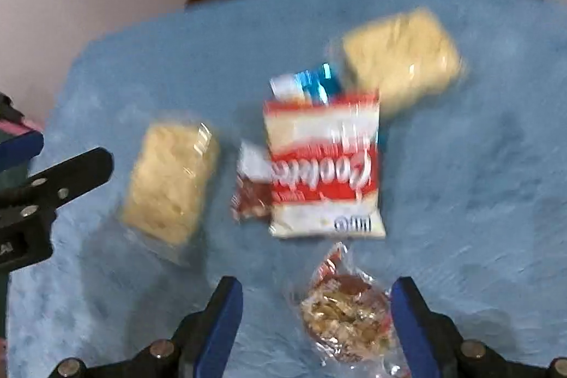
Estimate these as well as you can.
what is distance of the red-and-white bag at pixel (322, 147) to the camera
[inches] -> approximately 7.2 inches
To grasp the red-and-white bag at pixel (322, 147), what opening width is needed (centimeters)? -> approximately 6.0 centimeters
